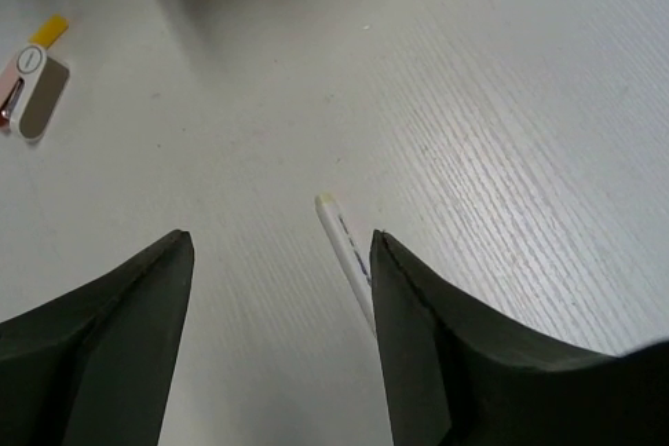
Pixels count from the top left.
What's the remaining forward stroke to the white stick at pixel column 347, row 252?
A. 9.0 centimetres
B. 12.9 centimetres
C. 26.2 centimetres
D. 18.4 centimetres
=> A.
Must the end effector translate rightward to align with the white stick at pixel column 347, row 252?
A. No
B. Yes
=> B.
